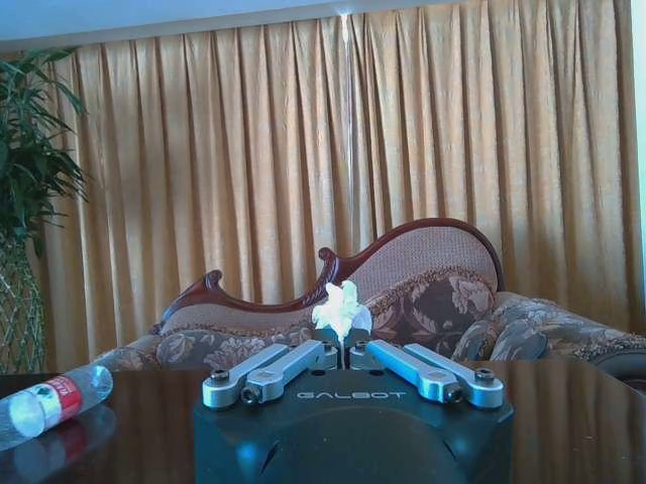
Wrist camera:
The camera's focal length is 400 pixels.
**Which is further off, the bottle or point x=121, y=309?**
Point x=121, y=309

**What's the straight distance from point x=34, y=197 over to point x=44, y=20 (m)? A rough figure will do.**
Roughly 1.0 metres

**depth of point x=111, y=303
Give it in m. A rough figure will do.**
Roughly 2.6 metres

